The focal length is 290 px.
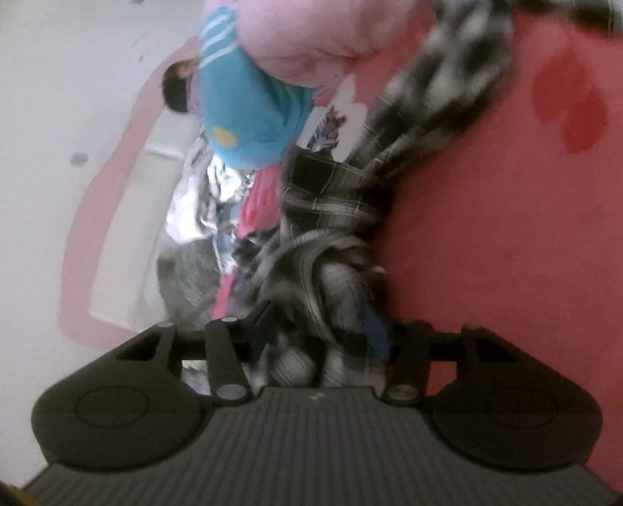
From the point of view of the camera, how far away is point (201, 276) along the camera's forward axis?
2.337ft

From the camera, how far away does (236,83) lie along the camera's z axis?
391mm

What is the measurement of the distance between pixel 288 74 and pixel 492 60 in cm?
32.2

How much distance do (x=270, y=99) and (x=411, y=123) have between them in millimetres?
291

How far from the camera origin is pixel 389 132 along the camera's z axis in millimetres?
233

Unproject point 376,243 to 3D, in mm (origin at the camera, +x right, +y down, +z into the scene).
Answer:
(49, 3, 236)

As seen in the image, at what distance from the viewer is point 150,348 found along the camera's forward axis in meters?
0.073

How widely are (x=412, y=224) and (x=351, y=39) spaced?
26.4 centimetres

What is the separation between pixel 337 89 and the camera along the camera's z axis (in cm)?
41.3

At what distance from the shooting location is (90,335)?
730mm

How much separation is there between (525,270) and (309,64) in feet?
1.303

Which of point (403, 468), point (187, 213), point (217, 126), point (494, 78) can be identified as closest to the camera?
point (403, 468)

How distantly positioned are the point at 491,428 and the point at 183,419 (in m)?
0.060

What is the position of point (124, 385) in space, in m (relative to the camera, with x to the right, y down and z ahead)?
(-0.044, 0.033, 0.050)

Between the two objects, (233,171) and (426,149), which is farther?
(233,171)

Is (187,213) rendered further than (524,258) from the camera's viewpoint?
Yes

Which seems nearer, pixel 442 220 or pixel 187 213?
pixel 442 220

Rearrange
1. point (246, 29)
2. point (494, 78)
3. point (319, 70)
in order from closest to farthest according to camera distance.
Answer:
point (494, 78) → point (246, 29) → point (319, 70)

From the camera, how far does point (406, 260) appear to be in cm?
20.0

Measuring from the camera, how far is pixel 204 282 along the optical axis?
709mm

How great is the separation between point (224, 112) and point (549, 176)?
46.8 cm

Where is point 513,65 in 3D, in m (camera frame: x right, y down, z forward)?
(0.139, -0.122, 0.143)

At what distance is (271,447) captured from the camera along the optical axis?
4.1 cm
